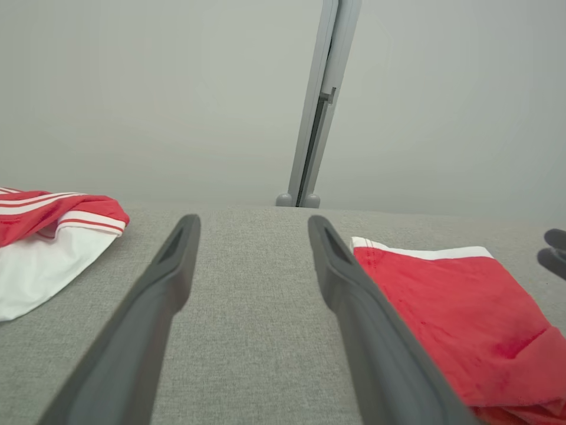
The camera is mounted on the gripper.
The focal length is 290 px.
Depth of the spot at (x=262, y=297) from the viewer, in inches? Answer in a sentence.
Relative to the camera, the spot at (x=262, y=297) sits at a depth of 10.3 inches.

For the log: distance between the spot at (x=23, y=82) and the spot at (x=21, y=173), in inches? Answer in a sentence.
The straight-line distance between the spot at (x=23, y=82) and the spot at (x=21, y=173) is 8.0 inches.

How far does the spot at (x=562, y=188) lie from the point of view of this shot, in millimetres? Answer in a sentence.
From the viewpoint of this photo, the spot at (x=562, y=188) is 910 millimetres away.

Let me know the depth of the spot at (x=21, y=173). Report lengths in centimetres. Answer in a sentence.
The spot at (x=21, y=173) is at a depth of 59.0 centimetres.

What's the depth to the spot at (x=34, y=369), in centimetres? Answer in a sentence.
From the lens, the spot at (x=34, y=369) is about 17.9 centimetres away.

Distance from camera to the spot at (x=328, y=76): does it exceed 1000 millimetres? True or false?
False

